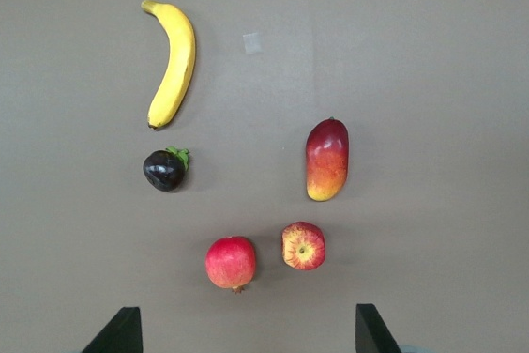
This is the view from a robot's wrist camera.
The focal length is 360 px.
To grasp the apple at pixel (303, 241), the gripper must open about 0.061 m.
The banana appears at a camera distance of 0.533 m.
The apple at pixel (303, 241) is at a depth of 0.522 m.
From the banana at pixel (168, 99) to the apple at pixel (303, 241) it is 0.286 m.
